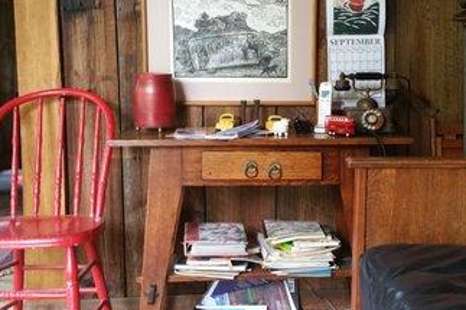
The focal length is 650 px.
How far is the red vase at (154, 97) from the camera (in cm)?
210.4
